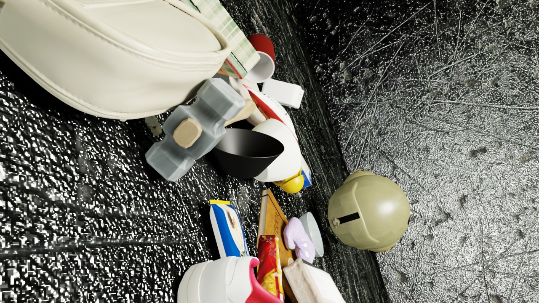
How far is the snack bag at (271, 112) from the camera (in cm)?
75.9
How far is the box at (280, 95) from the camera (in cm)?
101.6
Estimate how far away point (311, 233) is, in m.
0.889
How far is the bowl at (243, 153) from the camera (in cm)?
61.1
